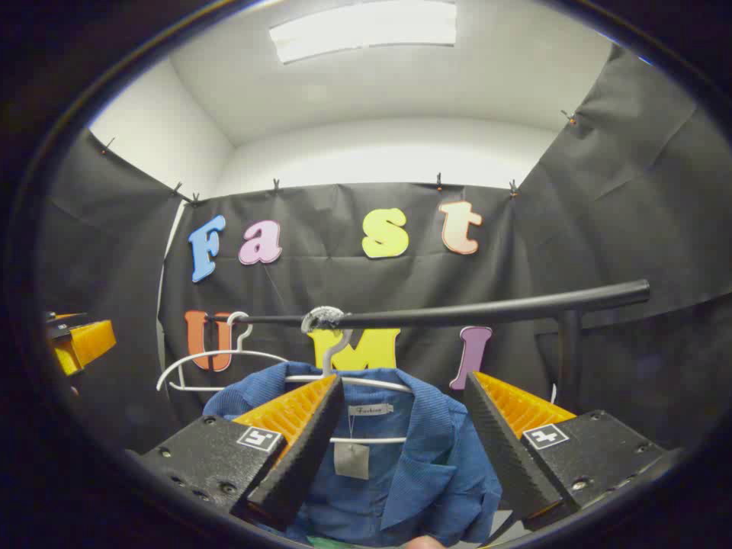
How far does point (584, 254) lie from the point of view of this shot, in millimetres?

Around 445 mm.

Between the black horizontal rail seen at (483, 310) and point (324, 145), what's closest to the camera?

Going with the black horizontal rail seen at (483, 310).

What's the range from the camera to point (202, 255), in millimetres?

I'd estimate 952 mm.

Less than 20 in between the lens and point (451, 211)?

nope

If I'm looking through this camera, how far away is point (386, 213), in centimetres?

Somewhere near 90.6 cm.

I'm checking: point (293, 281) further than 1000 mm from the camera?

nope

